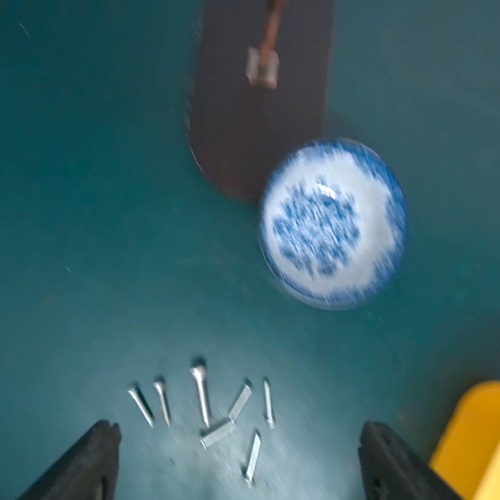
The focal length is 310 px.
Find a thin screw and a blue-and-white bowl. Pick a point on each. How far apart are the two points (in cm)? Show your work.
Thin screw: pixel (133, 390), depth: about 27.2 cm
Blue-and-white bowl: pixel (332, 209), depth: about 27.6 cm
Offset across the image: about 23.2 cm
Depth offset = 27.6 - 27.2 = 0.4 cm
Distance = sqrt(offset across the image^2 + depth offset^2) = sqrt(23.2^2 + 0.4^2) = 23.2 cm
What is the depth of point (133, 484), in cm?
27.0
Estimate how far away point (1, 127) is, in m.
0.28
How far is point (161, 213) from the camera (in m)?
0.28
